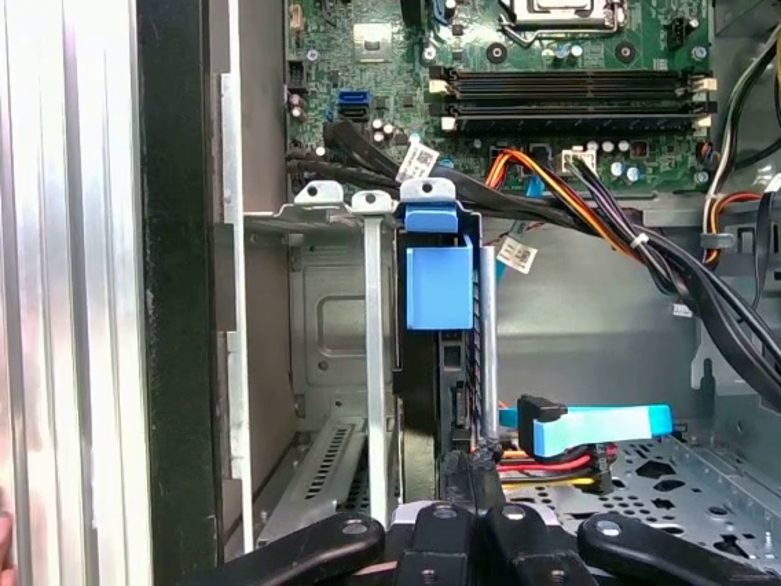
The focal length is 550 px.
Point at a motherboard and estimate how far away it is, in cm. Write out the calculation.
Pixel: (470, 41)
Endpoints: (286, 59), (708, 59)
Size in the image = 708 − 286 = 422 px
Physical size ≈ 24.2 cm
Distance = focal length × physical size ÷ size in the image = 550 × 24.2 ÷ 422 = 31.5 cm
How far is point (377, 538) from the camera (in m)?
0.11
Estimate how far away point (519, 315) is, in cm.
33.3
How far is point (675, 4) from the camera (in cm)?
31.5
